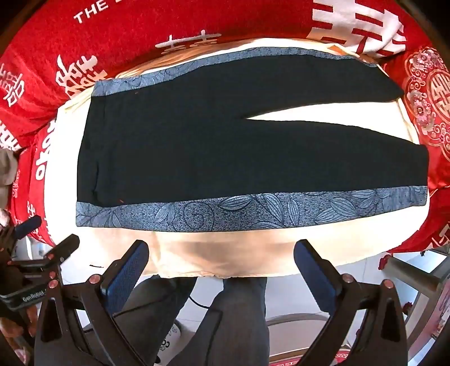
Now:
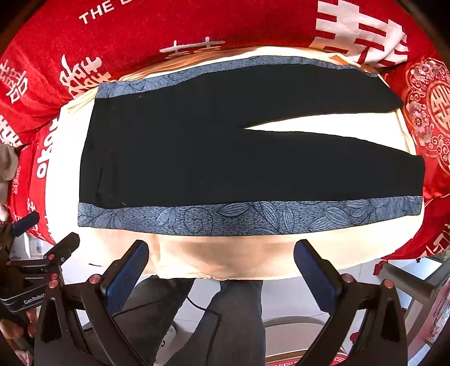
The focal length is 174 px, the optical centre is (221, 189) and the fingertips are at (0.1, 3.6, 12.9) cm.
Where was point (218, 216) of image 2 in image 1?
[219, 210]
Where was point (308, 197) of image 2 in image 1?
[313, 188]
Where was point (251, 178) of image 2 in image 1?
[253, 170]
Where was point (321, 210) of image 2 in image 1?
[327, 201]
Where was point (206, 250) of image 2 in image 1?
[207, 247]
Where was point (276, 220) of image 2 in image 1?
[281, 212]
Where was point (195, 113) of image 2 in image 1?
[193, 105]
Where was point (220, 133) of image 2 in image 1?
[219, 125]
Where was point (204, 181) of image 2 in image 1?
[204, 174]
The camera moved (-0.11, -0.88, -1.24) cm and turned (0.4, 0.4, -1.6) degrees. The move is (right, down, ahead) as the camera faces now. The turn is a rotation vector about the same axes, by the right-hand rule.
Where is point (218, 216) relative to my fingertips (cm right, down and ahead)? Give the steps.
Match in image 1: (219, 210)
Lens distortion: small
With the camera's turn undone = (219, 210) rotated by (-0.4, -0.4, 1.6) degrees = (217, 211)
Parallax in y = 211 - 216 = -5 px, too small to triangulate
Depth by eye: about 27.7 cm
Right of the camera = (x - centre x) * depth / focal length = (218 - 221) * 27.7 / 174 = -0.5 cm
Down from the camera = (y - centre y) * depth / focal length = (216 - 189) * 27.7 / 174 = 4.3 cm
Offset = (right, down, depth) - fingertips = (-0.5, 4.3, 27.7) - (0.1, 3.6, 12.9) = (-0.6, 0.7, 14.8) cm
Would the fingertips close on that exact spot? no
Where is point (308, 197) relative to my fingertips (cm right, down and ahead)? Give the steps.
Match in image 1: (313, 188)
Lens distortion: too large to triangulate
Depth by eye: about 25.5 cm
Right of the camera: about 14.2 cm
Down from the camera: about 1.2 cm
Offset = (right, down, depth) - fingertips = (14.2, 1.2, 25.5) - (0.1, 3.6, 12.9) = (14.1, -2.4, 12.6) cm
Would the fingertips close on that exact spot? no
